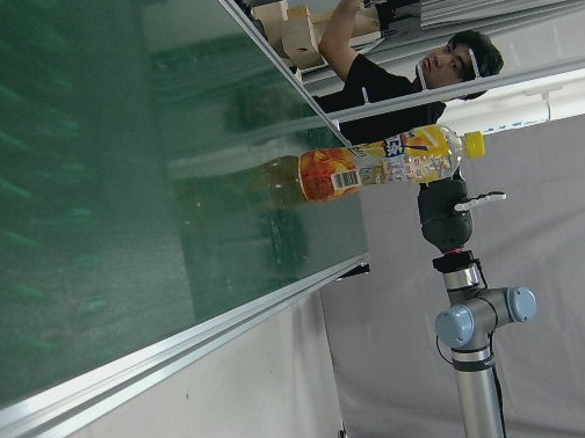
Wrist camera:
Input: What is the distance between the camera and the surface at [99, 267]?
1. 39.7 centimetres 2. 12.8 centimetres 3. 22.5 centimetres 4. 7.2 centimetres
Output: 3. 22.5 centimetres
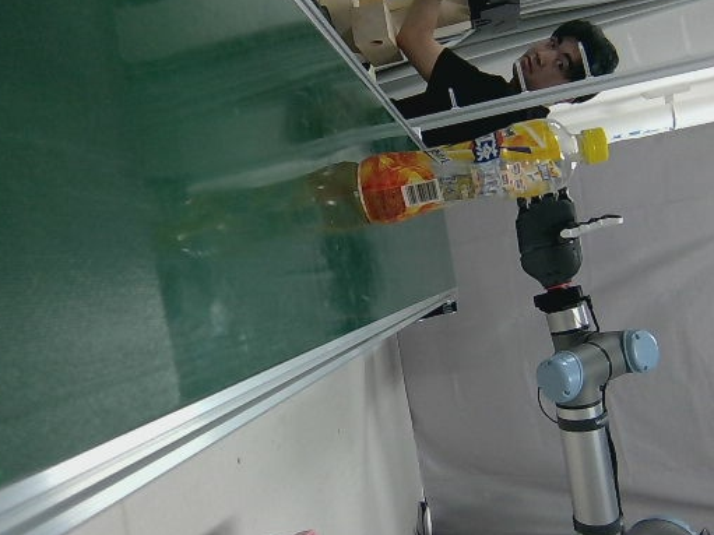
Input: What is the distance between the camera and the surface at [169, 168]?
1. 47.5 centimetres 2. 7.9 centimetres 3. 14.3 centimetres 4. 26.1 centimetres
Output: 4. 26.1 centimetres
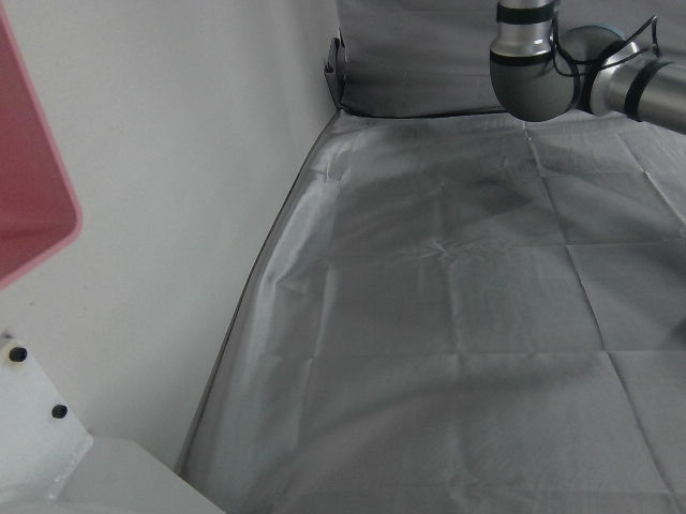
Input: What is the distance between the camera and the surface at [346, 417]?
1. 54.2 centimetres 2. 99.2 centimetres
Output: 1. 54.2 centimetres
